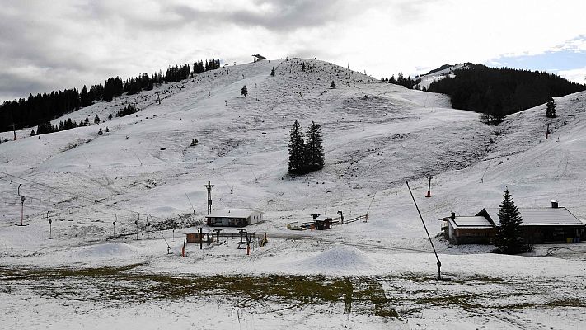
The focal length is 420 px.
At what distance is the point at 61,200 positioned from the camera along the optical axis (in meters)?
64.4

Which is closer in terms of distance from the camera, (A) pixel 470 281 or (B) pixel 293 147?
(A) pixel 470 281

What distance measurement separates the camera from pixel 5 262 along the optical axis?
3738 cm

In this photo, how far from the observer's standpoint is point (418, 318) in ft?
65.9

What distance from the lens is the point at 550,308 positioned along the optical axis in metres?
20.7

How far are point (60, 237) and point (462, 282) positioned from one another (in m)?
44.5

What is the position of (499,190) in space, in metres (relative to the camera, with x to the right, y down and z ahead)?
(28.15, 3.55, 56.88)

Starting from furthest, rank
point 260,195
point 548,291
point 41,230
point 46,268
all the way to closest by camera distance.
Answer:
point 260,195 → point 41,230 → point 46,268 → point 548,291

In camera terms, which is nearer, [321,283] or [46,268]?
[321,283]

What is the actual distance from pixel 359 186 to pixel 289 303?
50.0 meters

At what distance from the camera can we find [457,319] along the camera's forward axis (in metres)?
19.7

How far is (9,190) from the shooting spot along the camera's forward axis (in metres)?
65.4

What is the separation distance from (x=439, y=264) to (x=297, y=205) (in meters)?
39.4

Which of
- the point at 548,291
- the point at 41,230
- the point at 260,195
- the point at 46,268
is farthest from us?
the point at 260,195

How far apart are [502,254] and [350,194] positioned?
111 feet

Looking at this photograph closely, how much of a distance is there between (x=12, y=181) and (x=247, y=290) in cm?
6458

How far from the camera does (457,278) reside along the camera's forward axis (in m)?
27.9

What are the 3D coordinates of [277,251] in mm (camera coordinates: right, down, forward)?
(-1515, 8333, 40281)

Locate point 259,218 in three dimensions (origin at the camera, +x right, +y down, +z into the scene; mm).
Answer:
(-4657, 7326, 57375)

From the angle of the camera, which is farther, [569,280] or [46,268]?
[46,268]

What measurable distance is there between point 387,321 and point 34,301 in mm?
20335

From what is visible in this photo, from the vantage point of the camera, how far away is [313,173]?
78.6 metres

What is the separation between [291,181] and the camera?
75.1 meters
